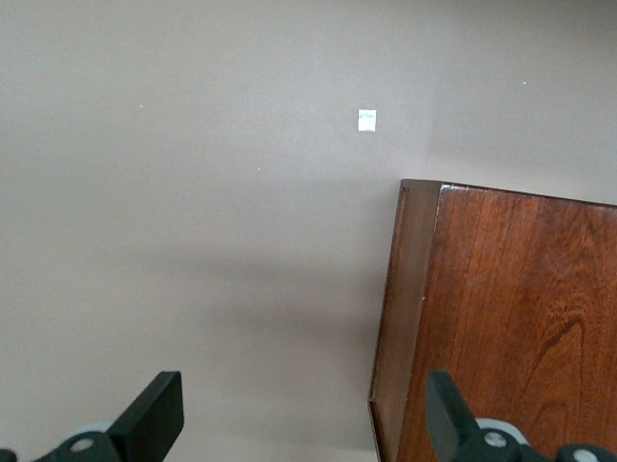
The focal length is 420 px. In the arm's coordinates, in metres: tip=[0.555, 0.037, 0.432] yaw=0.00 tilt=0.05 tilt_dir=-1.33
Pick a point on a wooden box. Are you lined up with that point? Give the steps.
Wooden box: at (531, 295)
Spot straight below the gripper: (320, 225)
Error right in the image ~ 0.207 m
Error up in the image ~ -0.042 m
Image right, in the arm's axes = (cos(yaw), sin(yaw)) = (cos(0.00), sin(0.00)) = (1.000, 0.000)
Image up, in the arm's axes = (-sin(yaw), cos(yaw)) = (0.000, 1.000)
Move = error right * image right + error up * image up = 0.207 * (1.000, 0.000) + (-0.042) * (0.000, 1.000) = (0.207, -0.042) m
Goal = tip + move = (0.555, 0.037) + (0.207, -0.042) = (0.762, -0.005) m
Length of the move = sqrt(0.207**2 + (-0.042)**2) = 0.211 m
Lined up (within 0.02 m)? 0.211 >= 0.02, so no
